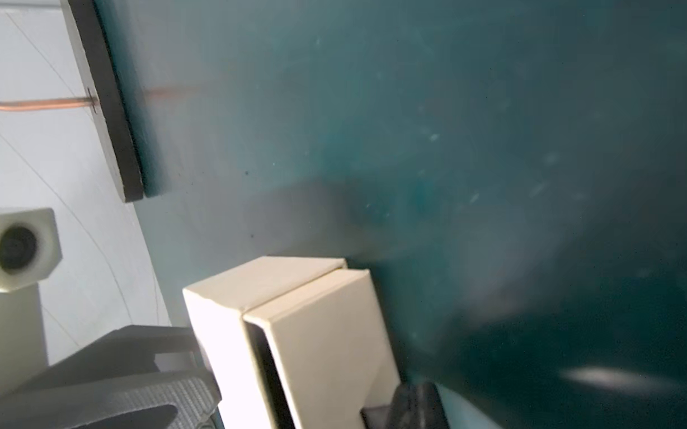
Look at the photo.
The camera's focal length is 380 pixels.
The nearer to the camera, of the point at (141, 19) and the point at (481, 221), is the point at (481, 221).
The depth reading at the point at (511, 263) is 7.3 centimeters.
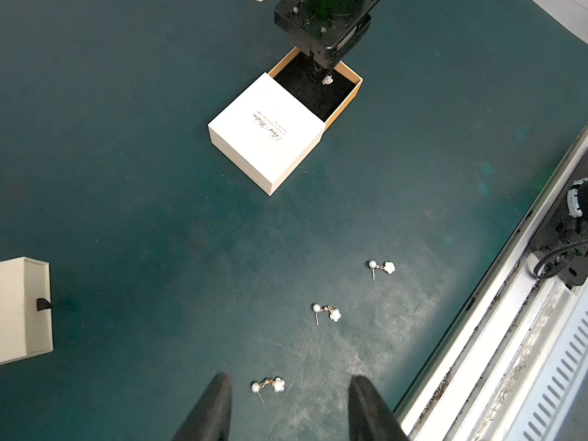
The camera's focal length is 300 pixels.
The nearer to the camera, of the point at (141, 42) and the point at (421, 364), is the point at (421, 364).
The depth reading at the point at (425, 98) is 40.7 centimeters.
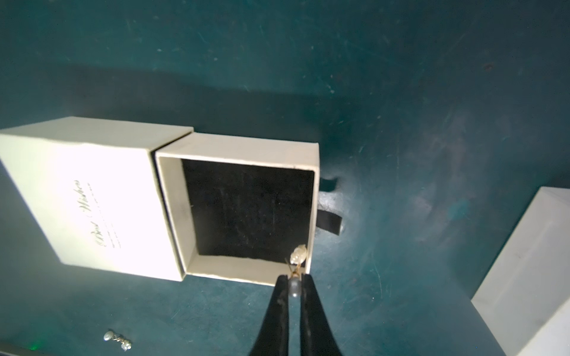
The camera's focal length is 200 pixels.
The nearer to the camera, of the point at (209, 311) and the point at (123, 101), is the point at (123, 101).
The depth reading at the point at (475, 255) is 13.2 centimeters.
